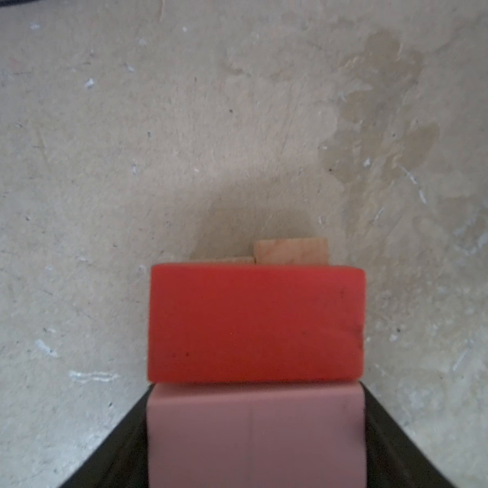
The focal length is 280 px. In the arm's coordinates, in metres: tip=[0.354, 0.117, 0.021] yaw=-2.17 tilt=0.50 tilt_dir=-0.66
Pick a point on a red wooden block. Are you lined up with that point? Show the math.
Red wooden block: at (255, 323)
Spot straight below the gripper: (251, 399)
Gap right in the picture ≈ 0.001 m
Gap up in the picture ≈ 0.029 m
Picture right, in the arm's axes = (cos(yaw), sin(yaw)) = (cos(-2.17), sin(-2.17)) = (-0.564, -0.826)
Picture up, in the arm's axes = (-sin(yaw), cos(yaw)) = (0.826, -0.564)
Move = gap right × picture right + gap up × picture up = 0.001 × (-0.564, -0.826) + 0.029 × (0.826, -0.564) = (0.023, -0.017) m
New position = tip + move = (0.354, 0.117) + (0.023, -0.017) = (0.377, 0.100) m
Distance to move = √(0.023² + (-0.017)²) = 0.029 m
Lined up (within 0.02 m)? 0.029 ≥ 0.02, so no
